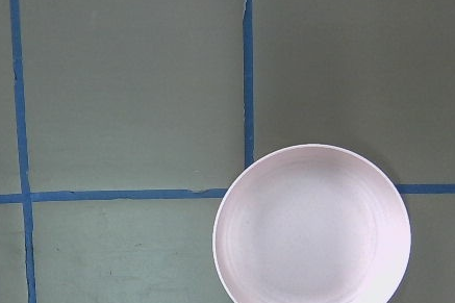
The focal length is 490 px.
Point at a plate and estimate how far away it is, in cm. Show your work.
Position in the image: (311, 226)
Opposite edges: (212, 241), (410, 241)
Span in the image = 410 - 212 = 198 px
Actual span ~ 19.8 cm
Distance = focal length * actual span / span in the image = 490 * 19.8 / 198 = 49.0 cm
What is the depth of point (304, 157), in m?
0.491
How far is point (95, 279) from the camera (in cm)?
53.4
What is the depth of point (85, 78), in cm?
50.9
